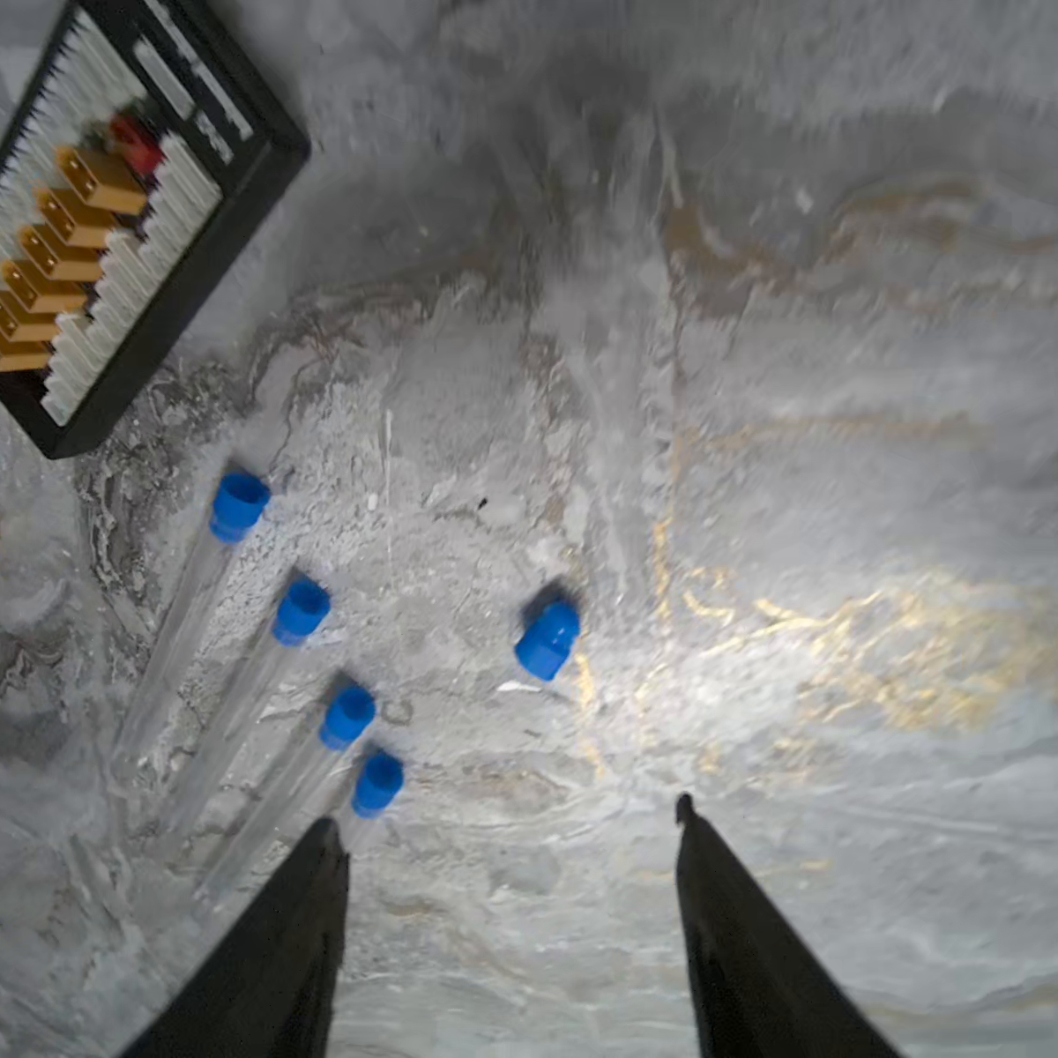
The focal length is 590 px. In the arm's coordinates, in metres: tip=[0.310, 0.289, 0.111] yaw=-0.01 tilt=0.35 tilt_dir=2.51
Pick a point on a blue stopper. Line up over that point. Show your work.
Blue stopper: at (548, 641)
Going straight down, the gripper lands at: (615, 603)
Error right in the picture ~ -0.019 m
Error up in the picture ~ -0.010 m
Picture right, in the arm's axes = (cos(yaw), sin(yaw)) = (cos(-0.01), sin(-0.01)) = (1.000, -0.010)
Picture up, in the arm's axes = (-sin(yaw), cos(yaw)) = (0.010, 1.000)
Move = error right * picture right + error up * picture up = -0.019 * (1.000, -0.010) + (-0.010) * (0.010, 1.000) = (-0.019, -0.010) m
Goal = tip + move = (0.310, 0.289) + (-0.019, -0.010) = (0.291, 0.279) m
Length of the move = sqrt((-0.019)**2 + (-0.010)**2) = 0.021 m
Lined up to begin with (within 0.02 m)? 0.021 >= 0.02, so no
